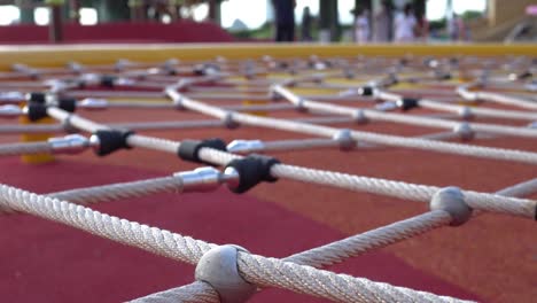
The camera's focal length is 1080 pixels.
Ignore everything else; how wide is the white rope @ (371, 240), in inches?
0.6 inches

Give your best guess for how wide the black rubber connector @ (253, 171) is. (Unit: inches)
It's about 1.2 inches across.

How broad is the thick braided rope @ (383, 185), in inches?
0.6 inches or so.

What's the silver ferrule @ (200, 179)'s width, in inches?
That'd be about 1.0 inches.

